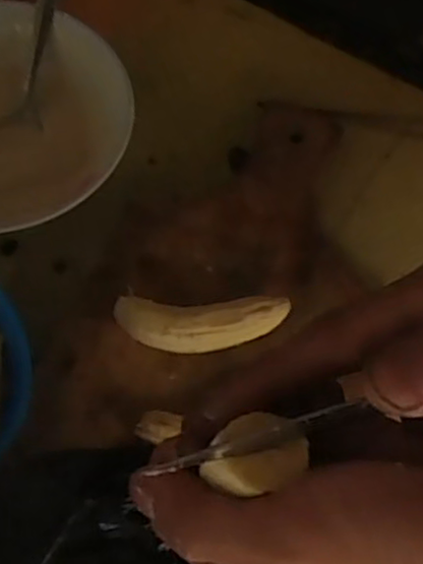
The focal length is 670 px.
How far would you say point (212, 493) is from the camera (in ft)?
0.635

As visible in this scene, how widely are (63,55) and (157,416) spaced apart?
221 millimetres

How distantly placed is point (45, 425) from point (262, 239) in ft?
0.534

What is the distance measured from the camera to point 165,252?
38.8 centimetres

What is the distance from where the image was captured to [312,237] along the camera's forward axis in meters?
0.407

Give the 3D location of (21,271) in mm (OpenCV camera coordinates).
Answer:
(-114, -6, 397)

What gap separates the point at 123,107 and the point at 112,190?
0.055m

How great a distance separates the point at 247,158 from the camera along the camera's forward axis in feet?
1.409

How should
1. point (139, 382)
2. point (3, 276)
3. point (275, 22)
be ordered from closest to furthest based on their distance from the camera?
point (139, 382), point (3, 276), point (275, 22)

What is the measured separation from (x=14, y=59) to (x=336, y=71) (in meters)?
0.224

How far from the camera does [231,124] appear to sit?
45.1 cm

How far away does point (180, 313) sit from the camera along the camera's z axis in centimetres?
35.7

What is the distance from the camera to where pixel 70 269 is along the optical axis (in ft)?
1.294

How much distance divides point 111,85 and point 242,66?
131 millimetres

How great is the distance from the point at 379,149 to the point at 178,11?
0.183m

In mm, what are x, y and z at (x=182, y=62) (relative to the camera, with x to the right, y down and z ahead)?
(-21, -158, 472)

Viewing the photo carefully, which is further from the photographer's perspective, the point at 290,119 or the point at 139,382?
the point at 290,119

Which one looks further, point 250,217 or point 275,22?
point 275,22

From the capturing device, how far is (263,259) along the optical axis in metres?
0.395

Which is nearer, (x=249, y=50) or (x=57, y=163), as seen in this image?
(x=57, y=163)

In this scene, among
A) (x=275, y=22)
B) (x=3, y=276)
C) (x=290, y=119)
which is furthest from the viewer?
(x=275, y=22)

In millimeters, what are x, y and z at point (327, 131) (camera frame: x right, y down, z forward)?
(77, -101, 446)

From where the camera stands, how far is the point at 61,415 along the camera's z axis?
34.9cm
